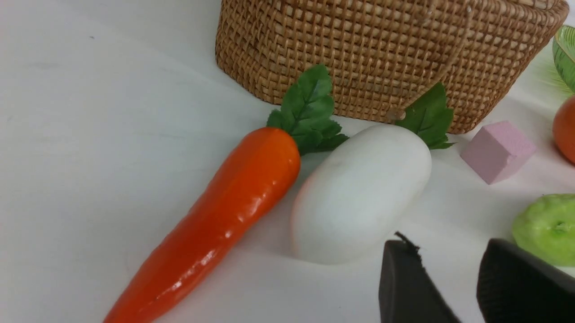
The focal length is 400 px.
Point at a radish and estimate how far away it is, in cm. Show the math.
Pixel: (360, 193)
Endpoints: (341, 145), (408, 207)
Apparent span = sqrt((408 - 341)**2 + (207 - 145)**2) = 91 px
Real span ~ 5.4 cm
Depth = focal length * real span / apparent span = 400 * 5.4 / 91 = 23.7 cm
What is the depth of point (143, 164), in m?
0.242
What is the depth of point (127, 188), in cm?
22.8
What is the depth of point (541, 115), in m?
0.437
